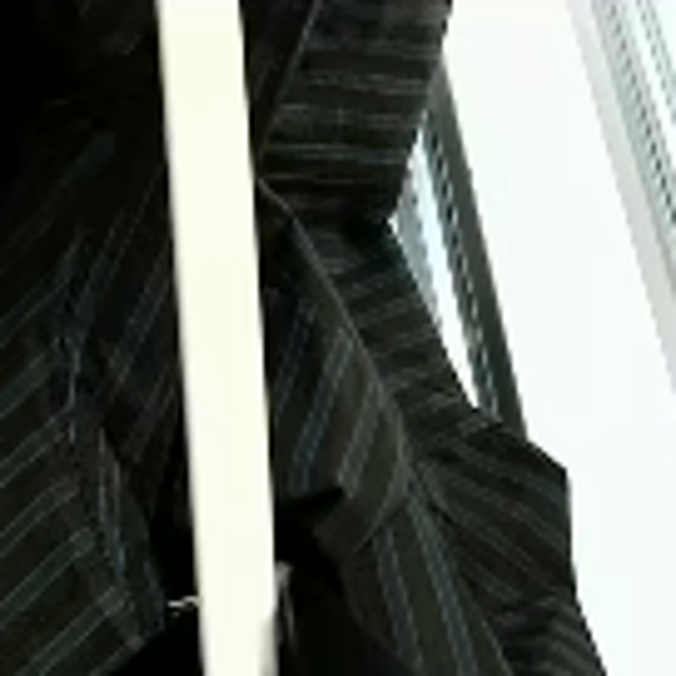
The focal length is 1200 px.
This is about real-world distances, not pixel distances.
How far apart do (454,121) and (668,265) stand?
9.3cm

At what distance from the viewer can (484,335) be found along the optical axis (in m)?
0.404

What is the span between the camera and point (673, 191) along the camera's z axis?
45.9 centimetres

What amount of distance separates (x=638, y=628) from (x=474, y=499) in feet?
0.235

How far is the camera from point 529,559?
34.7 cm

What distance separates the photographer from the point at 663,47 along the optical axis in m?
0.490

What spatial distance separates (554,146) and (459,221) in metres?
0.056

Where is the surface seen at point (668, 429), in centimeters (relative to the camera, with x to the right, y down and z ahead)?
(11.1, 3.1, 41.3)

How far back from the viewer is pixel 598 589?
1.238ft

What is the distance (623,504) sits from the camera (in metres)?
0.394

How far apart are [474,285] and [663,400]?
76 millimetres

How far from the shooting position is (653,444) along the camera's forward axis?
40.8 centimetres

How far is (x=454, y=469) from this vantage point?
358 millimetres

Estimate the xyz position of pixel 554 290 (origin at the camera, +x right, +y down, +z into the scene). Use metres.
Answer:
(0.074, -0.016, 0.423)

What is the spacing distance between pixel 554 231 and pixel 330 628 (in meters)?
0.353

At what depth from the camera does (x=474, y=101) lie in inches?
17.67

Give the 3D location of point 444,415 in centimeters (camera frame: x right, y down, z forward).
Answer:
(3.2, 2.3, 36.4)

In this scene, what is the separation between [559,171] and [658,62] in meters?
0.075
